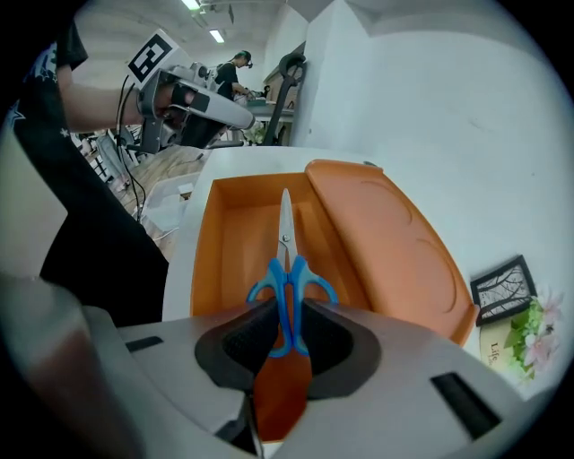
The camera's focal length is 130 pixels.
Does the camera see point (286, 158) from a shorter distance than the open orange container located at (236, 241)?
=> no
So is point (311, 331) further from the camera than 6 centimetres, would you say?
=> yes
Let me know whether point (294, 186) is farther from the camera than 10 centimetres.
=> yes
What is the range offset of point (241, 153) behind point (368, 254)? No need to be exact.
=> 25 centimetres
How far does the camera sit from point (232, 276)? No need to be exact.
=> 16 centimetres
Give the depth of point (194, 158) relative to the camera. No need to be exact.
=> 195 centimetres
